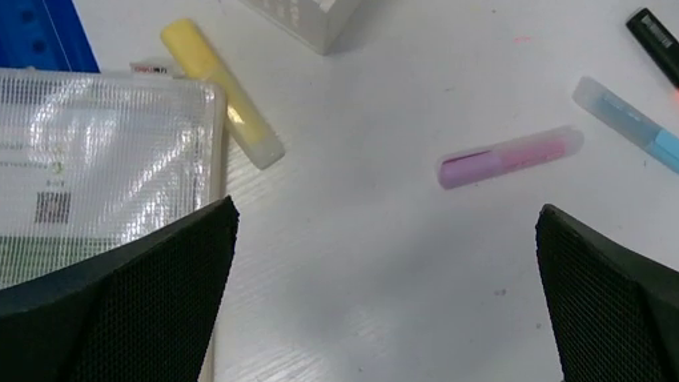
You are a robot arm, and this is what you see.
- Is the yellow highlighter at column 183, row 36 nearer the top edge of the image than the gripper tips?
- Yes.
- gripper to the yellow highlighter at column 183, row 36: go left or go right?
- Left.
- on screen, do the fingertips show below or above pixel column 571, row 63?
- Below.
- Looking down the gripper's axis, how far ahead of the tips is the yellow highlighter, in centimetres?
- 20.6cm.
